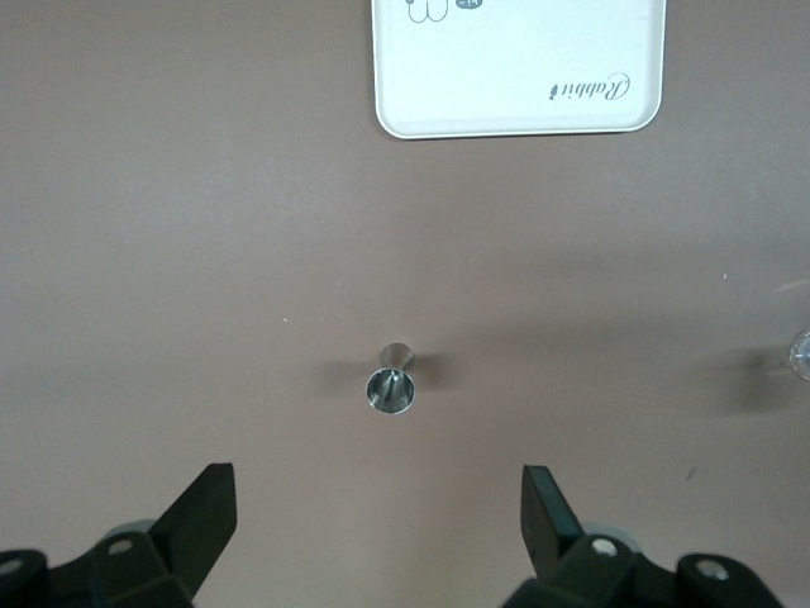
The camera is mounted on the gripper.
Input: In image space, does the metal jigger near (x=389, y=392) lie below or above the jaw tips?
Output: above
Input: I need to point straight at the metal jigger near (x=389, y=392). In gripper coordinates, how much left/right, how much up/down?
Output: left by 0.4 inches; down by 1.8 inches
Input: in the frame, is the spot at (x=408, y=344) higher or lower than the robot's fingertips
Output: higher
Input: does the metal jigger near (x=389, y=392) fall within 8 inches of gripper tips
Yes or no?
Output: no
